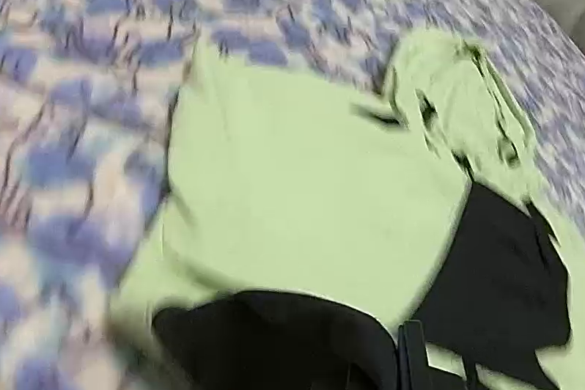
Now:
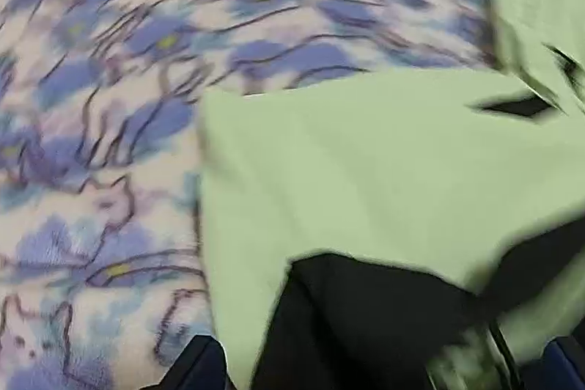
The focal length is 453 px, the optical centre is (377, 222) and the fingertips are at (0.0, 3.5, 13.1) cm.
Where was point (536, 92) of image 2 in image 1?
[395, 114]
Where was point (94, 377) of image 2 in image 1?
[84, 170]
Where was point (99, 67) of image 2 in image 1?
[130, 4]
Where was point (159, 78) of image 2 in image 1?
[167, 28]
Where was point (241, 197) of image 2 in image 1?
[204, 105]
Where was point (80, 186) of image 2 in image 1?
[104, 68]
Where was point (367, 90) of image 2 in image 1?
[290, 81]
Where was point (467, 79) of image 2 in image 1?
[355, 94]
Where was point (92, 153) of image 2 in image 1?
[115, 54]
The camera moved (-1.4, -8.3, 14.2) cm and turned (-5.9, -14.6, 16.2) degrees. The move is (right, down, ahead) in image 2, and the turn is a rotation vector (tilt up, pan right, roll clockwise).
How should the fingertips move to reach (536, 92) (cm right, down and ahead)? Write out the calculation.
Match in image 1: (395, 114)
Lens distortion: too large to triangulate
Estimated depth ≈ 28.6 cm
Right of the camera ≈ 10.8 cm
Down from the camera ≈ -8.9 cm
From the fingertips = (right, down, depth) - fingertips = (10.8, -8.9, 28.6) - (0.0, 3.5, 13.1) = (10.8, -12.4, 15.5) cm
If I closed now, would that point be between the fingertips? no
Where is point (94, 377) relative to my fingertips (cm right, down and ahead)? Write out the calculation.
Match in image 1: (84, 170)
Lens distortion: too large to triangulate
Estimated depth ≈ 15.1 cm
Right of the camera ≈ -11.6 cm
Down from the camera ≈ 6.4 cm
From the fingertips = (right, down, depth) - fingertips = (-11.6, 6.4, 15.1) - (0.0, 3.5, 13.1) = (-11.6, 2.9, 2.0) cm
If I closed now, would that point be between the fingertips? no
